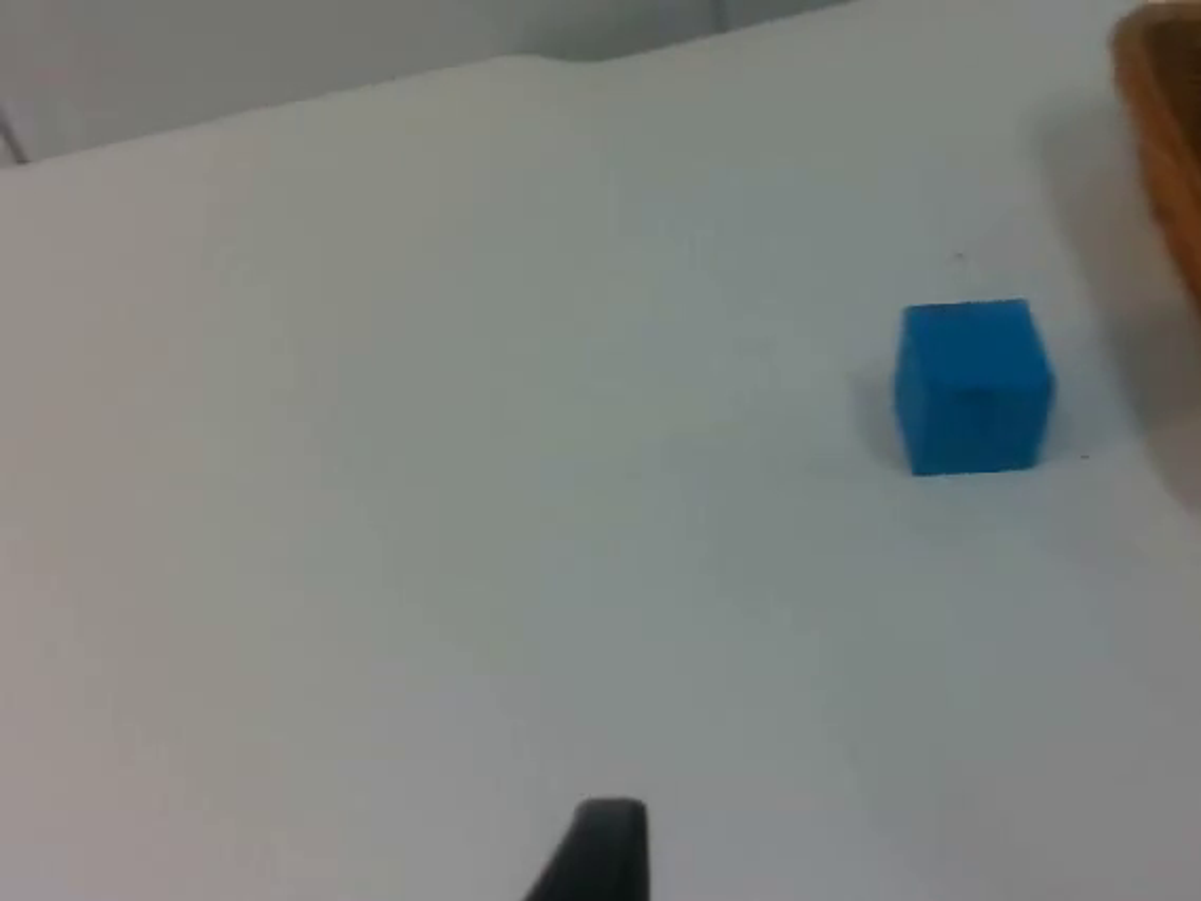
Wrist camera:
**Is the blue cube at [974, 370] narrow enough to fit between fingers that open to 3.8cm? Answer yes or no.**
No.

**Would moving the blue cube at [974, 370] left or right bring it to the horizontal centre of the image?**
left

